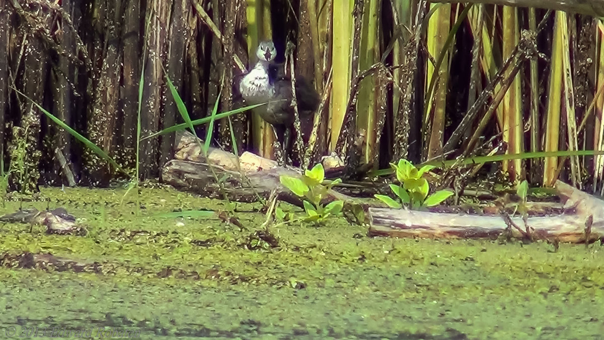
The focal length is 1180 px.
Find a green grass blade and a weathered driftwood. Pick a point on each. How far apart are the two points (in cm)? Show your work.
Green grass blade: at (202, 121), depth: about 251.1 cm
Weathered driftwood: at (229, 172), depth: about 272.9 cm
Gap in the image plane: about 11.6 cm
Depth gap = 272.9 - 251.1 = 21.8 cm
Total distance = sqrt(gap in the image plane^2 + depth gap^2) = sqrt(11.6^2 + 21.8^2) = 24.7 cm
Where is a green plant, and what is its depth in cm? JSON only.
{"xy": [412, 187], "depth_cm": 242.2}
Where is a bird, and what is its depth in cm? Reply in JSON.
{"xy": [277, 93], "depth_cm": 336.2}
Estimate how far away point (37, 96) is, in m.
2.766
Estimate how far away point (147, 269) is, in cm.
205.9
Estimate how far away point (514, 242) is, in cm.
226.6
